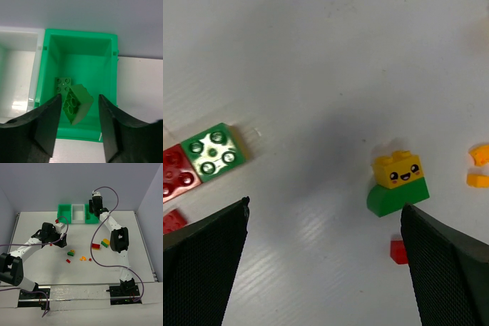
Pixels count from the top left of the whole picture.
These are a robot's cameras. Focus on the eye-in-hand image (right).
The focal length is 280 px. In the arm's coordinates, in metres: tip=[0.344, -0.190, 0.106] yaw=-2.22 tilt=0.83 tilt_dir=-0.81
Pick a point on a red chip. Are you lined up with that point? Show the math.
Red chip: pixel (397, 251)
Where the gripper would land if it went straight down: (308, 186)
Offset right in the picture ≈ 0.082 m
Offset up in the picture ≈ -0.060 m
Picture right, in the arm's axes = (cos(yaw), sin(yaw)) = (cos(-2.22), sin(-2.22)) = (-0.605, -0.797)
Picture up, in the arm's axes = (-sin(yaw), cos(yaw)) = (0.797, -0.605)
Move = offset right * picture right + offset up * picture up = 0.082 * (-0.605, -0.797) + (-0.060) * (0.797, -0.605) = (-0.097, -0.029) m
Target = tip + move = (0.344, -0.190) + (-0.097, -0.029) = (0.247, -0.219) m
Length of the move = sqrt((-0.097)^2 + (-0.029)^2) = 0.101 m
Lined up (within 0.02 m)? 0.101 >= 0.02, so no
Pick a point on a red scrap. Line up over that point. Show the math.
Red scrap: pixel (170, 221)
Where the gripper would land if it went straight down: (308, 186)
Offset right in the picture ≈ -0.111 m
Offset up in the picture ≈ -0.026 m
Picture right, in the arm's axes = (cos(yaw), sin(yaw)) = (cos(-2.22), sin(-2.22)) = (-0.605, -0.797)
Picture up, in the arm's axes = (-sin(yaw), cos(yaw)) = (0.797, -0.605)
Move = offset right * picture right + offset up * picture up = -0.111 * (-0.605, -0.797) + (-0.026) * (0.797, -0.605) = (0.046, 0.104) m
Target = tip + move = (0.344, -0.190) + (0.046, 0.104) = (0.390, -0.086) m
Length of the move = sqrt(0.046^2 + 0.104^2) = 0.114 m
Lined up already (within 0.02 m)? 0.114 >= 0.02, so no
